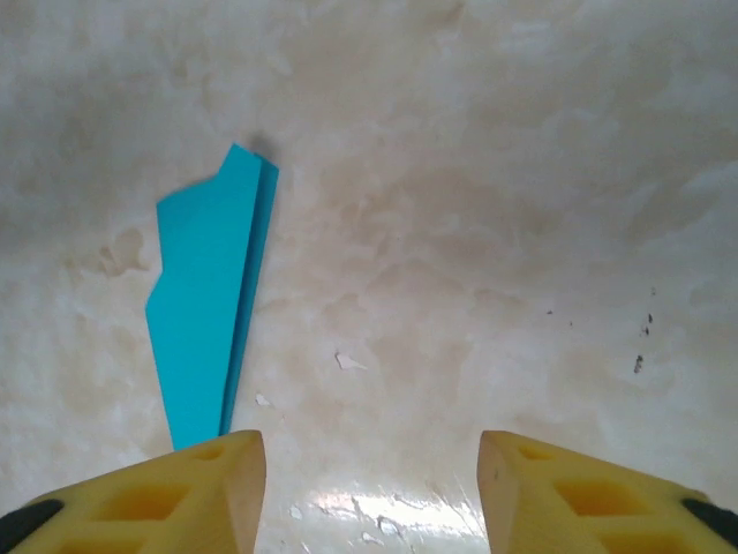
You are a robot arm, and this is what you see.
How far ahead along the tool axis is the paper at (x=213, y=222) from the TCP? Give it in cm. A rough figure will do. 14 centimeters
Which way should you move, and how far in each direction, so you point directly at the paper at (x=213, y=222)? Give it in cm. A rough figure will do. 7 centimeters left / 0 centimeters up
